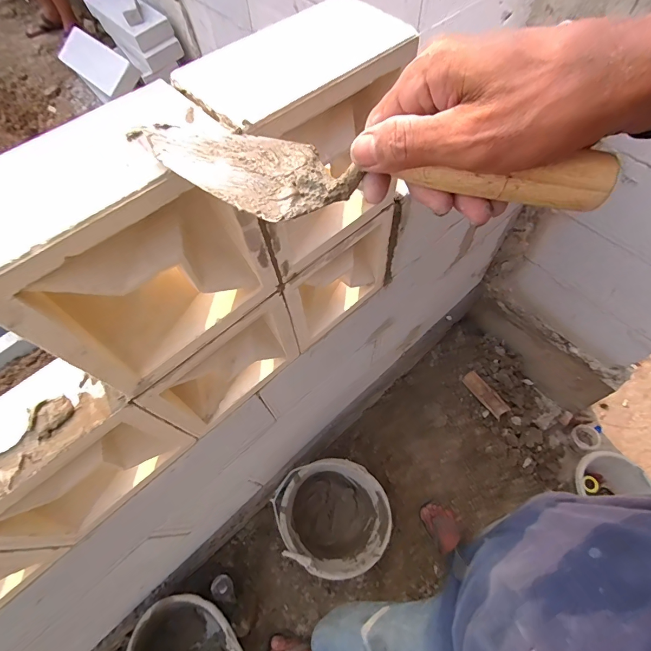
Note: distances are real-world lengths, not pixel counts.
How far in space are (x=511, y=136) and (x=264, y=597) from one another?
126.6 cm

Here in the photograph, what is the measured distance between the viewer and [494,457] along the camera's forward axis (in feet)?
4.364

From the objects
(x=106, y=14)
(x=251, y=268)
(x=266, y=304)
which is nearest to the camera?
(x=251, y=268)

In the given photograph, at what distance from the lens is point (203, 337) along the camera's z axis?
405 millimetres

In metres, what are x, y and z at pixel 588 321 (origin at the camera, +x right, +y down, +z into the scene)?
(0.786, -0.010, 1.084)

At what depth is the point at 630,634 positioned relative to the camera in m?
0.218

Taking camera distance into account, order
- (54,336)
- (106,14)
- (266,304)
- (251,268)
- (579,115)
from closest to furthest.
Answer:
(579,115) → (54,336) → (251,268) → (266,304) → (106,14)

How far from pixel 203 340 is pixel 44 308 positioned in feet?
0.503

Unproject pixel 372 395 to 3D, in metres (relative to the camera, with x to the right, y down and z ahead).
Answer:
(0.158, 0.230, 1.216)

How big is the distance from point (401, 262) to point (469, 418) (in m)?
0.711

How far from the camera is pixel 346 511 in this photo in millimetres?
1104

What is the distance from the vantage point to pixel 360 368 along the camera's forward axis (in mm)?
1102

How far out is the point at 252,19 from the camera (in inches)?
51.25

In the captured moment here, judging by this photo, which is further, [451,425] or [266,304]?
[451,425]

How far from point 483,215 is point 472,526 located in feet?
4.333

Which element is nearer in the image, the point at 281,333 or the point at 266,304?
the point at 266,304

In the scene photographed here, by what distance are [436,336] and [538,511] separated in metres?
0.931

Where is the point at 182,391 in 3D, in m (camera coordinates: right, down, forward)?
(-0.194, 0.089, 0.508)

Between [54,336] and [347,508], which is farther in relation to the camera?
[347,508]

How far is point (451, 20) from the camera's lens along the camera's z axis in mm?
848

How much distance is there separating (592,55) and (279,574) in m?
1.288

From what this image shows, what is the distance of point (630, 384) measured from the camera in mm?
1451

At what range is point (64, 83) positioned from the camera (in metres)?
1.865
